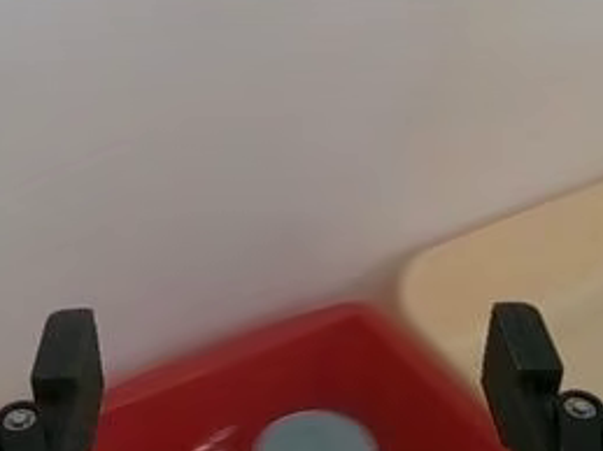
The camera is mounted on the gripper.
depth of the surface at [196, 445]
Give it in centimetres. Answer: About 48.6cm from the camera.
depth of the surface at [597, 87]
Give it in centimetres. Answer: About 59.6cm from the camera.
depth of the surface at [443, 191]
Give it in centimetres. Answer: About 55.1cm from the camera.
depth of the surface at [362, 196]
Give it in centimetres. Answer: About 51.2cm from the camera.
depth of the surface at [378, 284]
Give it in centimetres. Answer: About 55.3cm from the camera.
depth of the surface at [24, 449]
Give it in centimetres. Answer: About 14.8cm from the camera.
